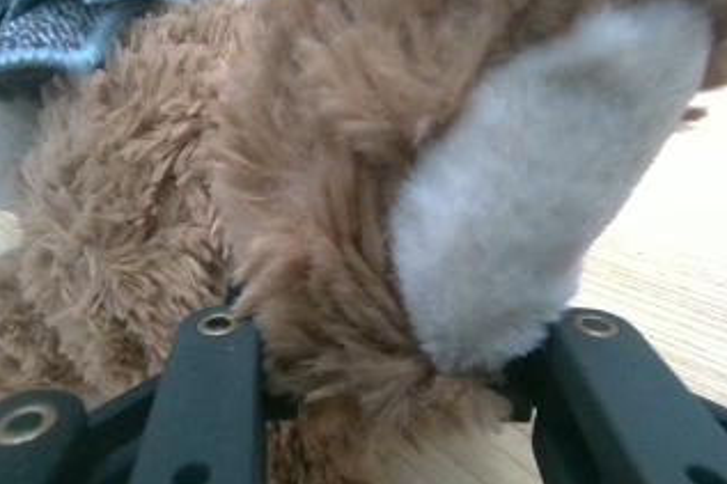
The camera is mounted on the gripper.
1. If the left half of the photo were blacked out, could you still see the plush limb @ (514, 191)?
yes
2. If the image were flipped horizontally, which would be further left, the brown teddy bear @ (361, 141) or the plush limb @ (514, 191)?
the plush limb
